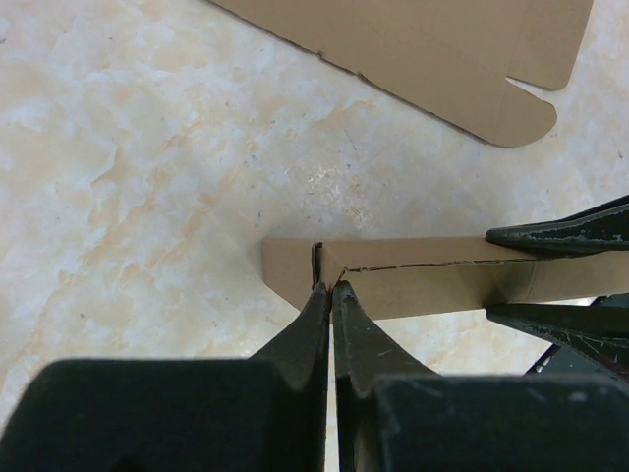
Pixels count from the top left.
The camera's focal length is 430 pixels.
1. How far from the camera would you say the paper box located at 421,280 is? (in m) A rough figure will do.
0.16 metres
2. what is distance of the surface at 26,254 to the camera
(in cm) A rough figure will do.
25 centimetres
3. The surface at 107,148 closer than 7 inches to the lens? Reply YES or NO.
NO
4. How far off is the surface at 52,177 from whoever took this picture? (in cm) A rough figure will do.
26 centimetres
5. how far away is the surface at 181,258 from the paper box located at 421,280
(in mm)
168 millimetres
